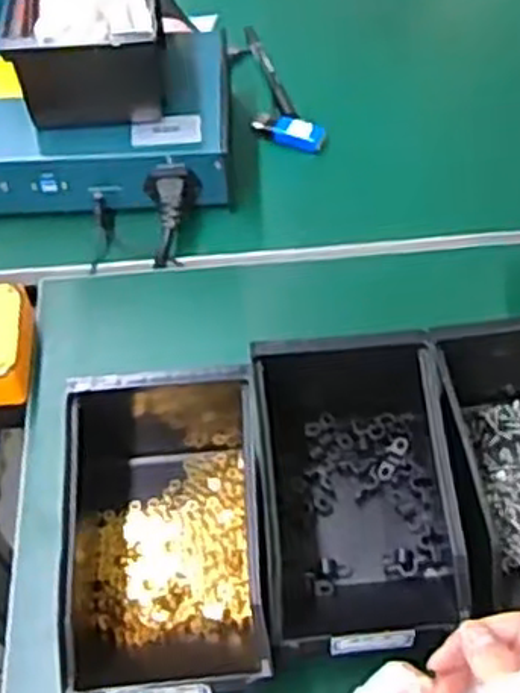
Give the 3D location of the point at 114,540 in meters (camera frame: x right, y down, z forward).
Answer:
(-0.085, 0.115, 0.541)

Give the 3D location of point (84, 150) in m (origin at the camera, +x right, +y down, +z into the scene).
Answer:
(-0.126, -0.140, 0.689)

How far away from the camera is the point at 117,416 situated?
58.3cm

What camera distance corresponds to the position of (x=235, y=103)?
0.785 meters

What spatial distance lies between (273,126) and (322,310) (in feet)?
0.597

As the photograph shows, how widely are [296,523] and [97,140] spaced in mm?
329

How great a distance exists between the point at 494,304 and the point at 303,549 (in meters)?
0.238

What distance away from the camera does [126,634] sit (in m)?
0.504

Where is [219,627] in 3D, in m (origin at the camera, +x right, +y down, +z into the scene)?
(-0.023, 0.157, 0.507)

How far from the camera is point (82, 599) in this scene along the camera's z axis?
0.510 m

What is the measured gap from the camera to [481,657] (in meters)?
0.392

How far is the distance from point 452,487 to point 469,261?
228 mm

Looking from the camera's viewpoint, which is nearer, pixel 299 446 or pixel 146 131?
pixel 299 446

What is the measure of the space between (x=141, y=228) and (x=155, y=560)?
273 mm

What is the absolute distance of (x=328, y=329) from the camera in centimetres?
66.3

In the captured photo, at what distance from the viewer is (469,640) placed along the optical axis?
1.321 feet

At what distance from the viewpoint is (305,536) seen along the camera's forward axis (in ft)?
1.735

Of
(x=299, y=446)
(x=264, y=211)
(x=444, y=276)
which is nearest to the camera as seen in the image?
(x=299, y=446)

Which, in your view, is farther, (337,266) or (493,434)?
(337,266)

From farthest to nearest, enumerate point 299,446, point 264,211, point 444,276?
1. point 264,211
2. point 444,276
3. point 299,446

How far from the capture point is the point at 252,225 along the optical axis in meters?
0.717

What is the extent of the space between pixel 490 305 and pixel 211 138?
23.1 centimetres

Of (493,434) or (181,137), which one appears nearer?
(493,434)
